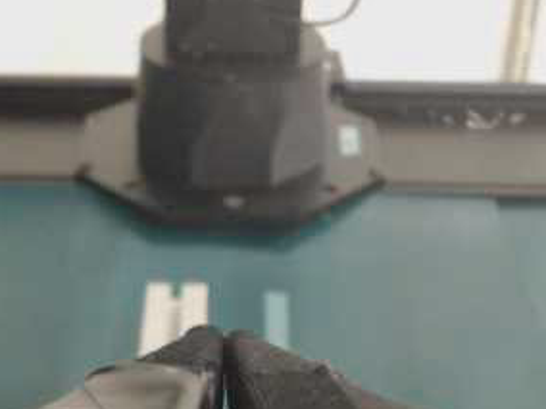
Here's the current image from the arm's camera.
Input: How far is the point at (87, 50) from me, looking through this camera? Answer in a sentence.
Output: The point at (87, 50) appears at a camera distance of 1283 mm.
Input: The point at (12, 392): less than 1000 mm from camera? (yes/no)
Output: yes
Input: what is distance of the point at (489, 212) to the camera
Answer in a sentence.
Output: From the viewpoint of this photo, the point at (489, 212) is 723 mm away.
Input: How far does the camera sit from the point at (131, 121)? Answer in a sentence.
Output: The camera is separated from the point at (131, 121) by 775 mm.
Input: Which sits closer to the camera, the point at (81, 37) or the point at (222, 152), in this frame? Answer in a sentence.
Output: For the point at (81, 37) versus the point at (222, 152), closer to the camera is the point at (222, 152).
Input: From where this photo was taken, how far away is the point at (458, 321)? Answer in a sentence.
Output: The distance from the camera to the point at (458, 321) is 625 mm.
